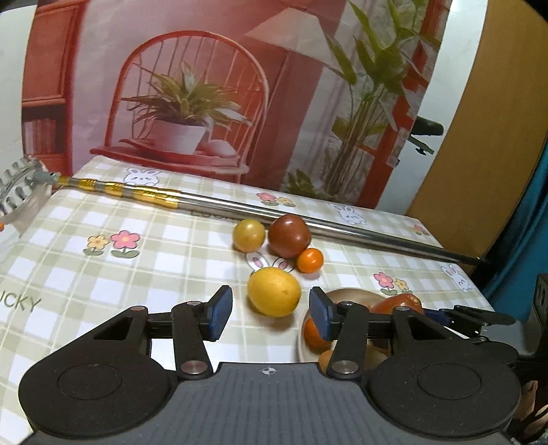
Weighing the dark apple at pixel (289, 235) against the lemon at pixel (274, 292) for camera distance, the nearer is the lemon.
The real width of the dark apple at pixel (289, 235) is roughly 56 mm.
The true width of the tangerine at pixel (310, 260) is 38 mm.
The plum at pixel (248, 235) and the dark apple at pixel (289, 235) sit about 54 mm from each other.
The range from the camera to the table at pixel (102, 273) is 239 mm.
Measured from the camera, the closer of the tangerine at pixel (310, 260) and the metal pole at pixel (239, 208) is the tangerine.
